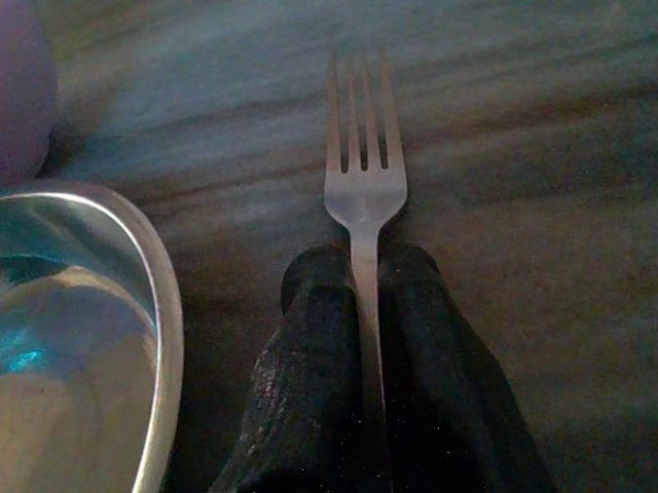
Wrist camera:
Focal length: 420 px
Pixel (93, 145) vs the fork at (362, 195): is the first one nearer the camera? no
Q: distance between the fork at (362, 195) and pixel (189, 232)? approximately 5.7 cm
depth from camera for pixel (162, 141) approximately 16.9 cm
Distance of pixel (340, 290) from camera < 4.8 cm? no
